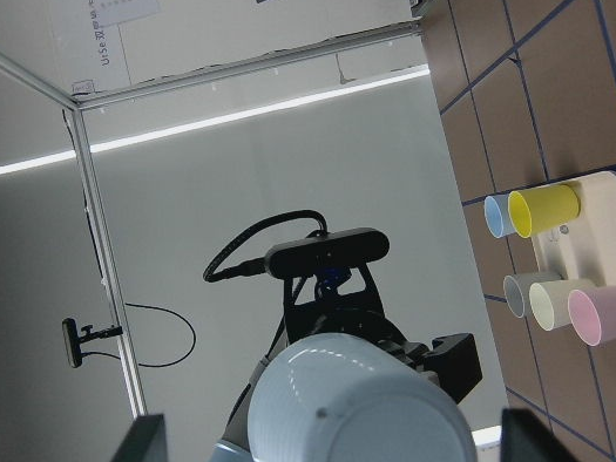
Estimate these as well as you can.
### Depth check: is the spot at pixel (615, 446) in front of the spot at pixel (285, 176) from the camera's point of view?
yep

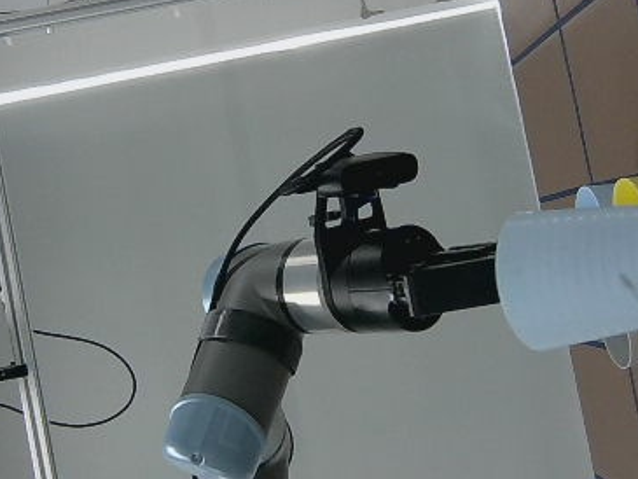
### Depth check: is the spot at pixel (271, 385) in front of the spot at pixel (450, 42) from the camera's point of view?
yep

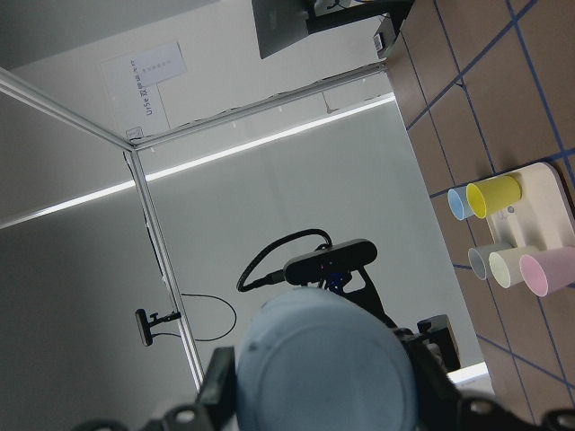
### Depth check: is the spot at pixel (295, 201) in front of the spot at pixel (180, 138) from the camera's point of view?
nope

